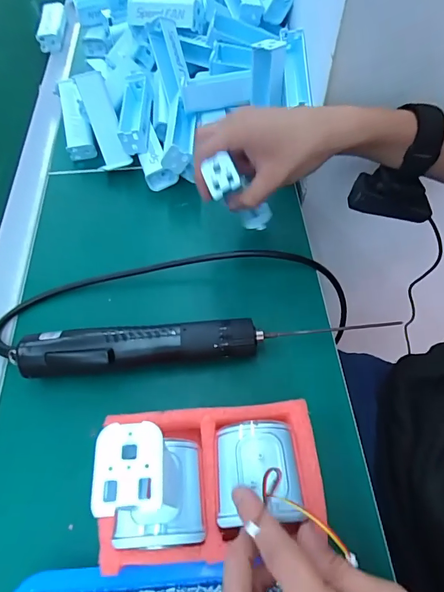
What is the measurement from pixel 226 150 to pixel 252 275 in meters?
0.131

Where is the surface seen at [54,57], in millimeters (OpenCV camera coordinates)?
(-282, -402, 649)

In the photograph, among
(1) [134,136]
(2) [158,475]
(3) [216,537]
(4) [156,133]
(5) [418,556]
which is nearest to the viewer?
(2) [158,475]

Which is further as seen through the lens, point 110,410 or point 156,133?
point 156,133

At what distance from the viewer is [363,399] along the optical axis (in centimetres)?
46.8

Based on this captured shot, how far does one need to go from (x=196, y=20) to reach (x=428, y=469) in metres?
0.549

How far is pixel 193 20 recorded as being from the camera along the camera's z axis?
1.543 ft

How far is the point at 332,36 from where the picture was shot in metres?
0.645

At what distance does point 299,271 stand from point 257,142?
0.139 meters

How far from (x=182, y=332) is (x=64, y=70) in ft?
1.999

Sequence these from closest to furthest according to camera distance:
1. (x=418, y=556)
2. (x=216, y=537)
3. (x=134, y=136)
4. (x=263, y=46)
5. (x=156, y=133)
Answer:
(x=216, y=537)
(x=418, y=556)
(x=263, y=46)
(x=134, y=136)
(x=156, y=133)

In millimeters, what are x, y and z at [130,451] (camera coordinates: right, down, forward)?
(-36, 61, 152)

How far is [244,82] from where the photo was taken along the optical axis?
0.429m

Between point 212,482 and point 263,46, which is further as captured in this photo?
point 263,46

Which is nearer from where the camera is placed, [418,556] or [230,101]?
[418,556]

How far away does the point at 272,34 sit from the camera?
0.471 metres

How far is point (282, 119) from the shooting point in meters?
0.297

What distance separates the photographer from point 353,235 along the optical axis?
53.9 centimetres

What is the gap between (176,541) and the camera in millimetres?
220

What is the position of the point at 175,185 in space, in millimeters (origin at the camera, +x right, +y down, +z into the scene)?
(-55, -131, 457)

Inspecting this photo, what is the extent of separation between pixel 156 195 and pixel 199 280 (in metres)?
0.134

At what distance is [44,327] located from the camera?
0.374 meters
